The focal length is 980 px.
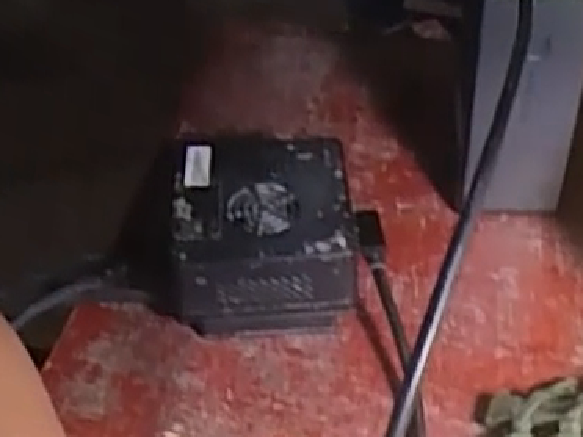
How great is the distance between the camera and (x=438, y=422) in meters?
0.39

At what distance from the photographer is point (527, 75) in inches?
15.95

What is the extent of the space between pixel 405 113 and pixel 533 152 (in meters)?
0.09

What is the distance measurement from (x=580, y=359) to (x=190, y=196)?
0.581 feet

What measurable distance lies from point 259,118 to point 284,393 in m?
0.17

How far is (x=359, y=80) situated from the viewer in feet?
1.74

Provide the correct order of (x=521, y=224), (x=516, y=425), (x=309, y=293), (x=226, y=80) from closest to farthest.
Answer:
1. (x=516, y=425)
2. (x=309, y=293)
3. (x=521, y=224)
4. (x=226, y=80)

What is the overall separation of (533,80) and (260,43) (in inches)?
8.32

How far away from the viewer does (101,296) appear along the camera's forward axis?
1.416 ft

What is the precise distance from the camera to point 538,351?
16.23 inches

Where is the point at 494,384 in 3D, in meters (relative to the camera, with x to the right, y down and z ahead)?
(0.083, 0.068, 0.404)

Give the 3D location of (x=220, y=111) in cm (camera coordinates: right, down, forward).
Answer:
(-3.8, -5.7, 52.7)

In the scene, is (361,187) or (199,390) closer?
(199,390)

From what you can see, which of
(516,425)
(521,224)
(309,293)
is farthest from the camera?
(521,224)

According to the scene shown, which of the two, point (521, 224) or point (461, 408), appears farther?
point (521, 224)

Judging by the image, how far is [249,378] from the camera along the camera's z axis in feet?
1.34

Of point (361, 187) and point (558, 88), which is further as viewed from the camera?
point (361, 187)

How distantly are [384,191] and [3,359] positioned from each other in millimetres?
208

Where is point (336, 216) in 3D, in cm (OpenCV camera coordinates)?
(1.8, -0.1, 40.5)

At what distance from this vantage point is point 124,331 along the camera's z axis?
426 mm

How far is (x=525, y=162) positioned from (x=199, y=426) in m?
0.19

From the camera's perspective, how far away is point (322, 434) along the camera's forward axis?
0.39 m

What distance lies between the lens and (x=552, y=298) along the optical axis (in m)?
0.43
